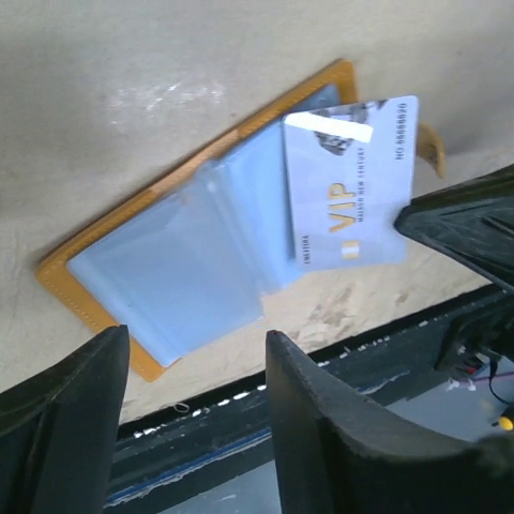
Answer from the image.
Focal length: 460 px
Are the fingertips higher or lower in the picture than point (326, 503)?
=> Higher
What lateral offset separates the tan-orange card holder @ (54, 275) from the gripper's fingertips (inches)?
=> Left by 2.3 in
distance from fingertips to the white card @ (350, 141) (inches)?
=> Approx. 4.5 in
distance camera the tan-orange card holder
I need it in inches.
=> Approx. 7.2 in
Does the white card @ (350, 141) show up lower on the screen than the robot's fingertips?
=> No
